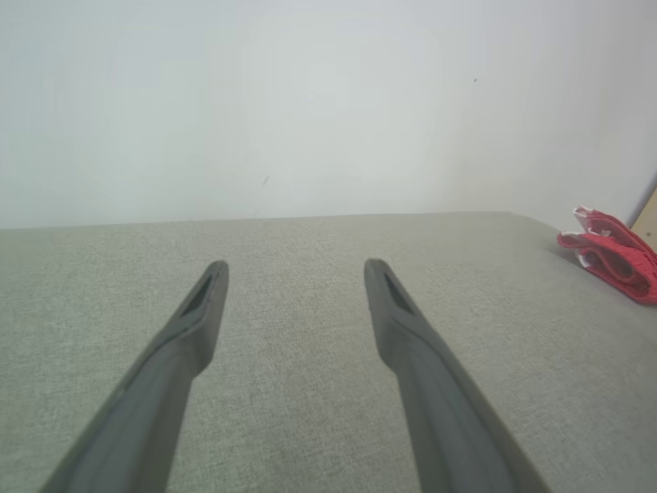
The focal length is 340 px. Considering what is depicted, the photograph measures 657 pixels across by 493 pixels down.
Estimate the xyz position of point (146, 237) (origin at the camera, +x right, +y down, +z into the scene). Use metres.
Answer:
(-0.180, -0.010, 0.312)

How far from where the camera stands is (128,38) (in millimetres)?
406

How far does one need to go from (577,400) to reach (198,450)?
0.797ft

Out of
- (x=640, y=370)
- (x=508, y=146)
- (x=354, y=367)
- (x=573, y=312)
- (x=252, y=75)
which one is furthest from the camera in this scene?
(x=508, y=146)

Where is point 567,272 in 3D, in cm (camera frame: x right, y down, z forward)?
(27.6, 3.0, 40.7)

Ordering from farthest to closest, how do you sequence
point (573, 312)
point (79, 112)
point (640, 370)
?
point (79, 112) > point (573, 312) > point (640, 370)

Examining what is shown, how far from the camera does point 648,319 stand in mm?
346

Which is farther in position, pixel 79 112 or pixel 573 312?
pixel 79 112

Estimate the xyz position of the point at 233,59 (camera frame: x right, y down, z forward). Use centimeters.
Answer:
(-13.5, -26.8, 47.2)

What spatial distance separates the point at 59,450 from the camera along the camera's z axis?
13.3 cm

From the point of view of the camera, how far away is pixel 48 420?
142 mm

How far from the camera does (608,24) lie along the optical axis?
0.721 m

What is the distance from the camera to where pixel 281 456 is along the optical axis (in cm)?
15.6

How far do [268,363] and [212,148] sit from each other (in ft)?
1.342

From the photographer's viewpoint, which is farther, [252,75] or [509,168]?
[509,168]

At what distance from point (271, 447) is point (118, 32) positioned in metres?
0.504

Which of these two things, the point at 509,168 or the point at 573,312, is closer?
the point at 573,312

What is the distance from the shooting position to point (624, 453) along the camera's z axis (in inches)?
7.98

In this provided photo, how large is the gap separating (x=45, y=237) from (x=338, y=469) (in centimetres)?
32.6

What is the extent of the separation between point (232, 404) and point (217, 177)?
1.414ft

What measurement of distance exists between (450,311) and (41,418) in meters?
0.284

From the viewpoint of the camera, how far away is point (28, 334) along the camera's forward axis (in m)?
0.181

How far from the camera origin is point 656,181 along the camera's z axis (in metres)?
1.088
